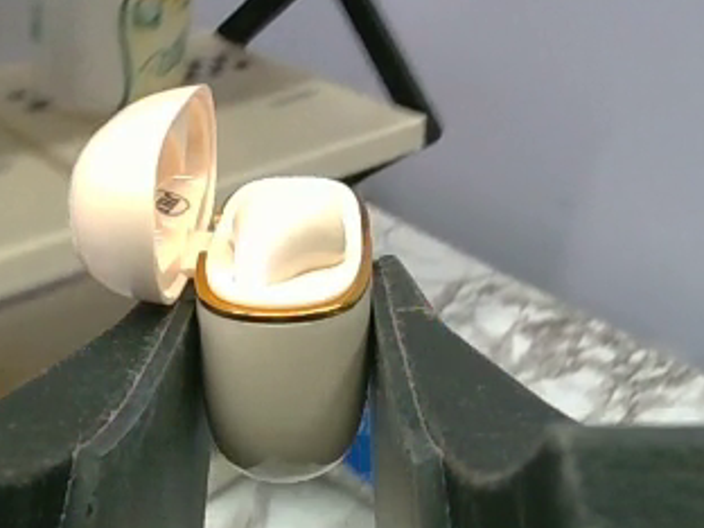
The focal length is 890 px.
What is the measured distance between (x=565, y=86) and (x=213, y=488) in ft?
1.598

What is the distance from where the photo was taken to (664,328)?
0.846 metres

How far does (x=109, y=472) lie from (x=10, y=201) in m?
0.404

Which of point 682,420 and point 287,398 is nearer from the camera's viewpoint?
point 287,398

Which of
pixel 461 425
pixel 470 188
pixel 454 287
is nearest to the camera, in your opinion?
pixel 461 425

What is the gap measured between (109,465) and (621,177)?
2.637 feet

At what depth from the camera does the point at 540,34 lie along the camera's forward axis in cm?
83.0

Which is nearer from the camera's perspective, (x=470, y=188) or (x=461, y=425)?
(x=461, y=425)

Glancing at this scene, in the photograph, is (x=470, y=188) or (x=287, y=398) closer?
(x=287, y=398)

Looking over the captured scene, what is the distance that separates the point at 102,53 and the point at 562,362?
1.532ft

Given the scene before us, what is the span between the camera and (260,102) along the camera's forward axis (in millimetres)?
612

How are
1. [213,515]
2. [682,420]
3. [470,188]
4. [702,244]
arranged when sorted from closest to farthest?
1. [213,515]
2. [682,420]
3. [702,244]
4. [470,188]

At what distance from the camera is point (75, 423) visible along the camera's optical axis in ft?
0.271

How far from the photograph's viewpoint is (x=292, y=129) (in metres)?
0.566

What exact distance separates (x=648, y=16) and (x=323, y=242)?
2.376ft

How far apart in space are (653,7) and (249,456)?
0.733 metres

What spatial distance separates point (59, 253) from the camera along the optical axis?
0.420 m

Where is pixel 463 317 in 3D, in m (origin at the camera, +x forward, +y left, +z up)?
(0.820, -0.102, -0.047)

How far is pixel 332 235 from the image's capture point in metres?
0.114

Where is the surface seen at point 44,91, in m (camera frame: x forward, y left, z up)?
(0.564, 0.201, 0.113)

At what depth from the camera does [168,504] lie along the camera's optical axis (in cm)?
9.9

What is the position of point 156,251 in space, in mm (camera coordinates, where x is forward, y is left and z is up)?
(105, 23, 2)

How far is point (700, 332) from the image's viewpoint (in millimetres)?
823
